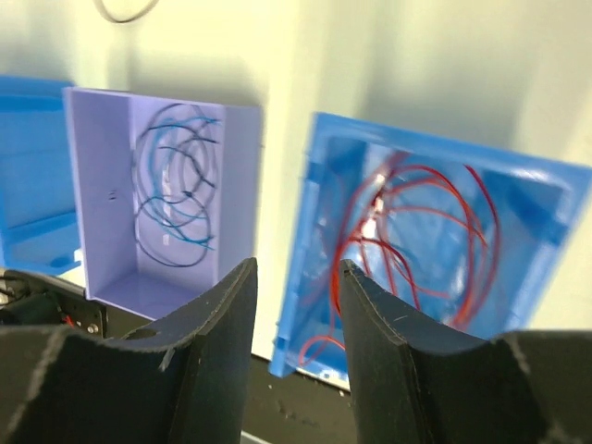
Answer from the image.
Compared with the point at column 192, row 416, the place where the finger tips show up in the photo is higher.
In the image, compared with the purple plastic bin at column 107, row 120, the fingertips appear lower.
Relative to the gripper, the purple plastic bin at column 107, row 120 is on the left.
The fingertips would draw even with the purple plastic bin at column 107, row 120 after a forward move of 23.8 centimeters.
